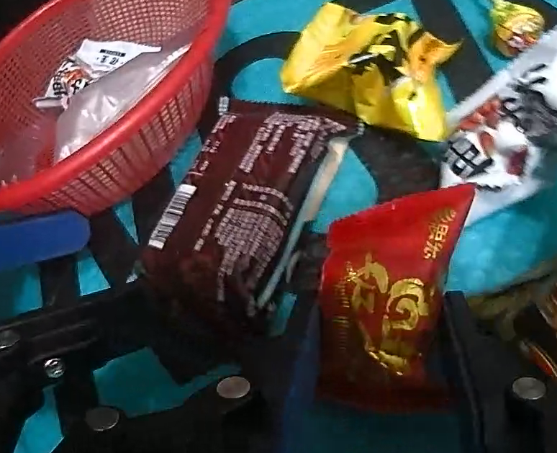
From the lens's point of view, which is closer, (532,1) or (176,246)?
(176,246)

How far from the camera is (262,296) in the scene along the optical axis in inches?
5.60

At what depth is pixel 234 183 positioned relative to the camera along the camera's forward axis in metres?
0.16

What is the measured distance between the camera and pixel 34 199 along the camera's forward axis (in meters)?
0.15

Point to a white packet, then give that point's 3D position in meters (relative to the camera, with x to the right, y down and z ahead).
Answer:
(528, 120), at (0.070, -0.030, 0.109)

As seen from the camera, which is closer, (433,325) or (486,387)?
(486,387)

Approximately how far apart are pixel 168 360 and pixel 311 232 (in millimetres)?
72

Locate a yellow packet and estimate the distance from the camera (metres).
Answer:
[377, 70], 0.155 metres

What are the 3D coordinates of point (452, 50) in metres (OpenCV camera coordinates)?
(0.075, -0.078, 0.175)

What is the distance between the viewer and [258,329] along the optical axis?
142mm

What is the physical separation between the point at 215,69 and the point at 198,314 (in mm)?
150

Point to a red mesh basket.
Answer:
(32, 156)

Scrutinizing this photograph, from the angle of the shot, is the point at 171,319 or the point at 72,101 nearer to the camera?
the point at 171,319

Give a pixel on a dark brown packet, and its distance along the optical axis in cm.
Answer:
(247, 214), 14.9 cm

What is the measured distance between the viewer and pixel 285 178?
0.501 feet

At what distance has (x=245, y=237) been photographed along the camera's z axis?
144 millimetres

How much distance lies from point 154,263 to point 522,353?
0.390 ft

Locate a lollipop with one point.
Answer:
(510, 30)

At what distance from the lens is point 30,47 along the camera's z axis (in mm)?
235

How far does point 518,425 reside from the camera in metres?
0.07

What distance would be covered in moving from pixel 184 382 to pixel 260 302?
4.3 centimetres

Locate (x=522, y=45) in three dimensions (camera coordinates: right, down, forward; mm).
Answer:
(107, -82, 165)
